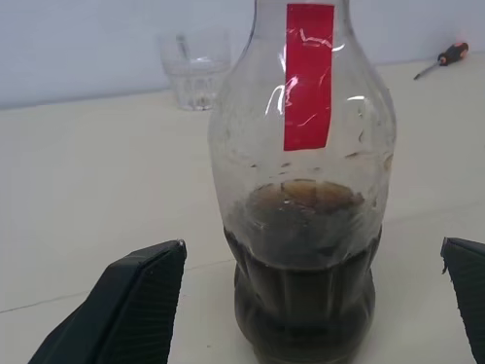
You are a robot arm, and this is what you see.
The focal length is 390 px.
Q: Measure the red label strip located at (309, 21) for me, longest side. Use centimetres. Just the number.
A: 3.5
Q: What does the red label strip located at (309, 21) measure across, in centimetres? Just the number.
A: 1.1
Q: Given the red label strip located at (309, 21) and the drink located at (305, 292), return the one closer to the camera.
A: red label strip
Q: What distance is the bottle located at (302, 122) from the camera at, in centimetres? Just the number.
A: 10.2
